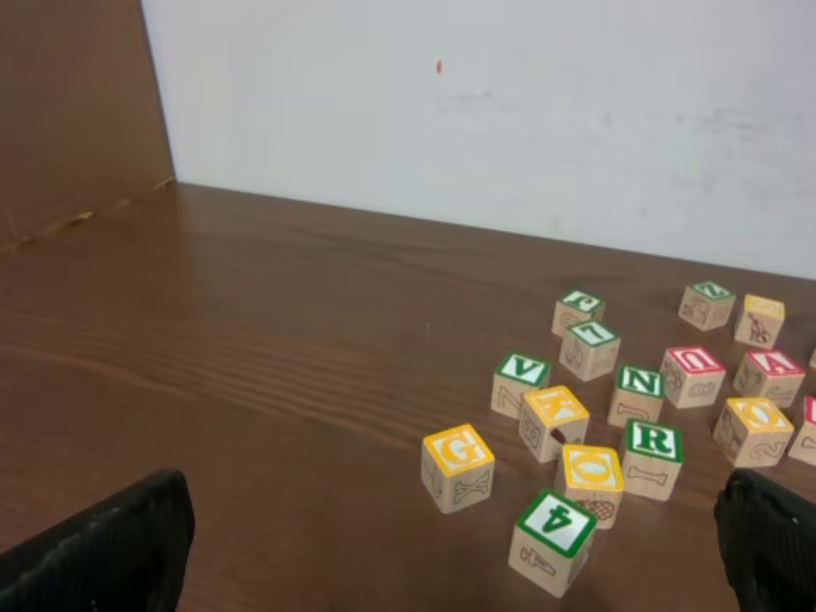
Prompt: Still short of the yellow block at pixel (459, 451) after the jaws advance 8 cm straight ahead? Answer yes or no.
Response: yes

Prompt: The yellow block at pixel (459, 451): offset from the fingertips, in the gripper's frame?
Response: right by 0.5 cm, down by 12.6 cm, forward by 15.9 cm

